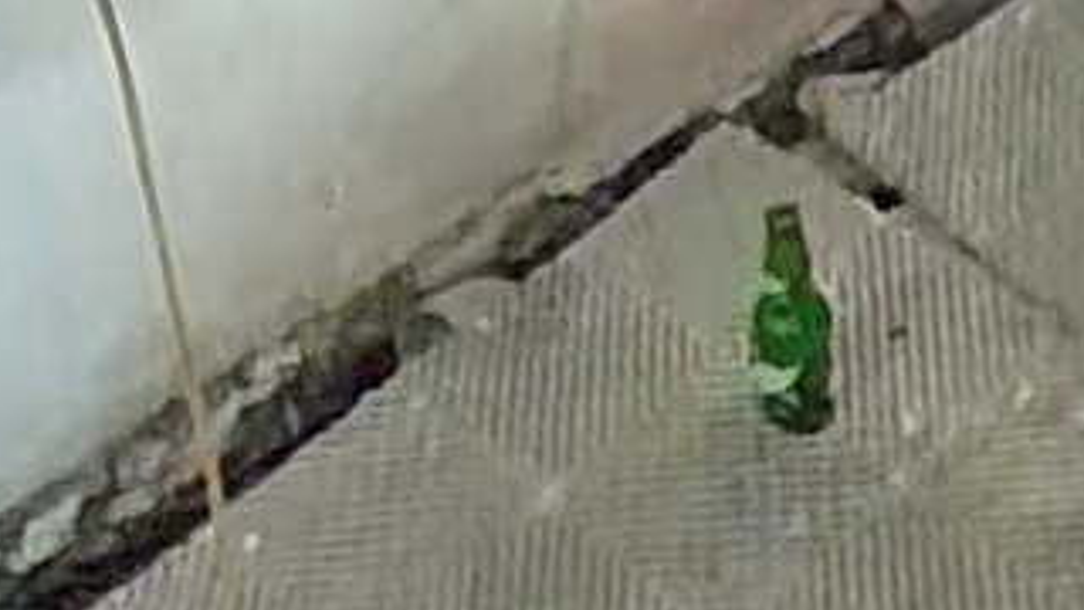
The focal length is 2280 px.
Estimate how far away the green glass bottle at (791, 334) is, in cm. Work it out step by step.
Endpoints: (789, 204), (793, 437)
Real span ≈ 18.2 cm
Span in pixels = sqrt((793 - 789)^2 + (437 - 204)^2) = 233 px
Depth = focal length * real span / span in pixels = 2280 * 18.2 / 233 = 178.1 cm
